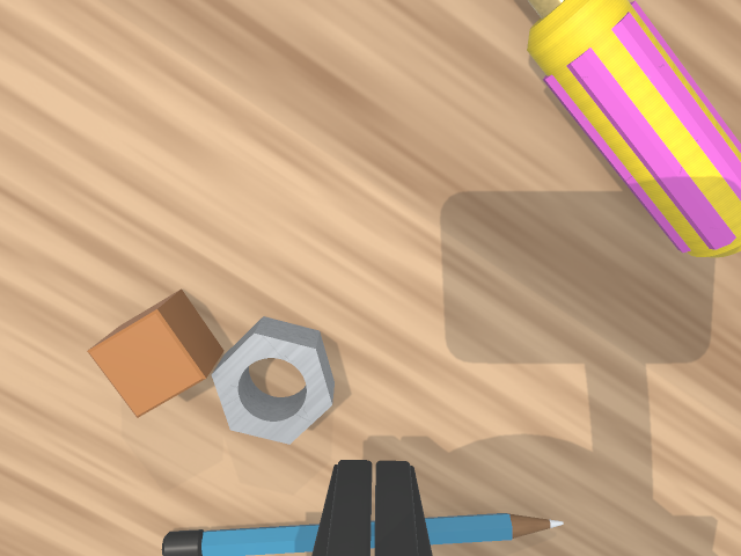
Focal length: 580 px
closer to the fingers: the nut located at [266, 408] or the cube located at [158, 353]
the nut
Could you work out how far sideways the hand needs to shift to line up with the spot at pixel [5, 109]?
left: 3 inches
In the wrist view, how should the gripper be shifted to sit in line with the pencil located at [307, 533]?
left: 1 inch, down: 1 inch
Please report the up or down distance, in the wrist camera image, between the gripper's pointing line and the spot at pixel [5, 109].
up: 3 inches
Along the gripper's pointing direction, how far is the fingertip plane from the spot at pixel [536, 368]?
approximately 1 inch
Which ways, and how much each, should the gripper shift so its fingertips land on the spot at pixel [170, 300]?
left: 2 inches, up: 2 inches, forward: 0 inches
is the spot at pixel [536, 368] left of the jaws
no
